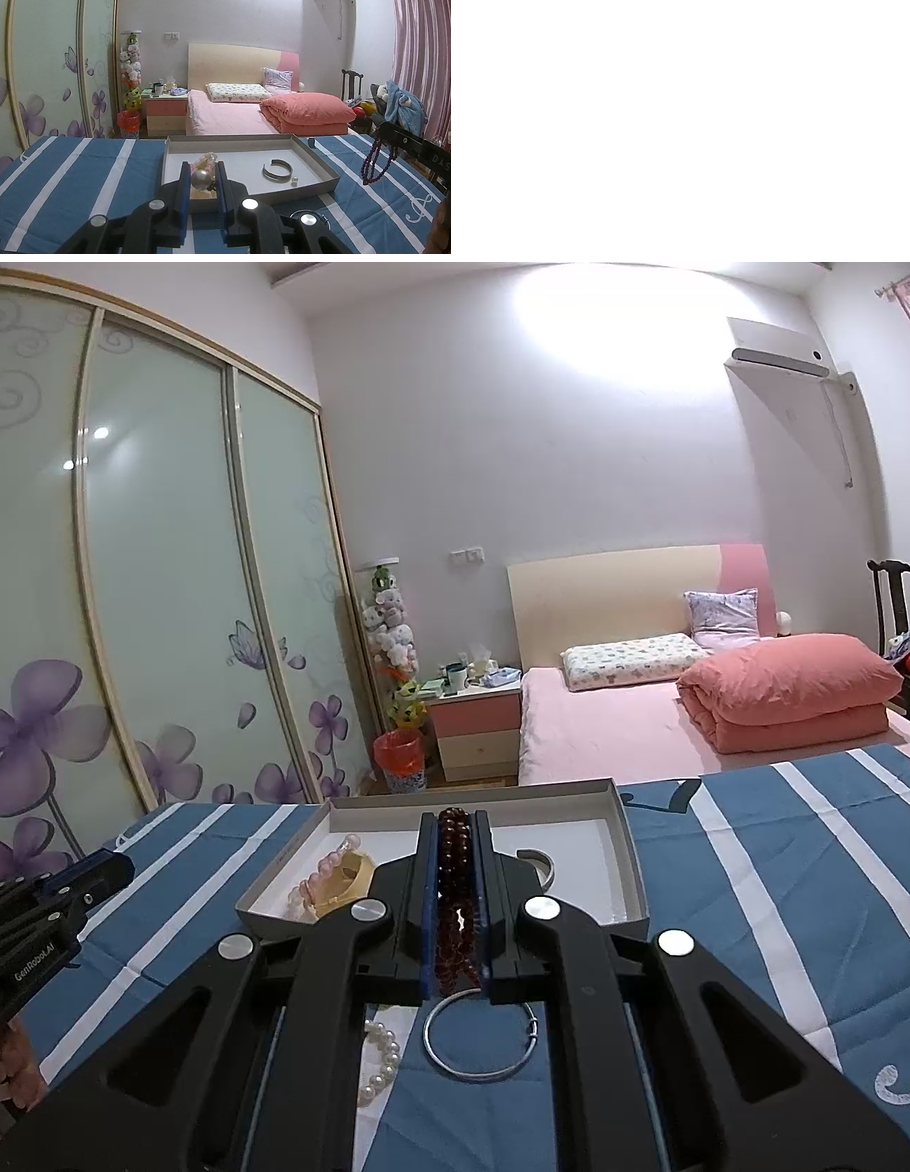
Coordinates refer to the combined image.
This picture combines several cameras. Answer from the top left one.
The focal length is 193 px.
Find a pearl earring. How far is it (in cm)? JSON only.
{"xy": [200, 179], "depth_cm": 11.6}
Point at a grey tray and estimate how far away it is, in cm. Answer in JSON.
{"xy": [313, 156], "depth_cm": 38.3}
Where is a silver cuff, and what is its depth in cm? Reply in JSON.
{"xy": [277, 172], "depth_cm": 37.3}
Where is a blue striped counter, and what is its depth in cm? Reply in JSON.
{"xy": [79, 186], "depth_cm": 29.0}
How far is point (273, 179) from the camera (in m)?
0.35
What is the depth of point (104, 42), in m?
1.69
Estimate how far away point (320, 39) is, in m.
2.29
